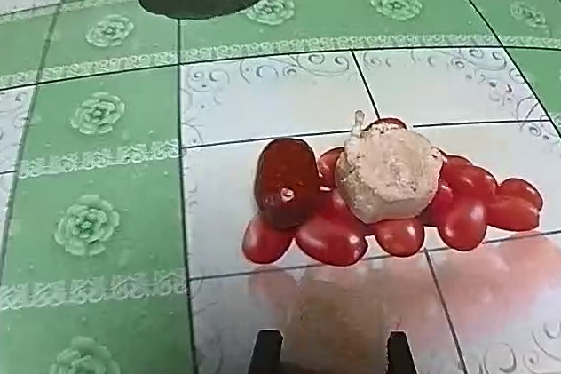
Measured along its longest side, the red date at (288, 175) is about 2.7 cm.
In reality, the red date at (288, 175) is 1.8 cm wide.
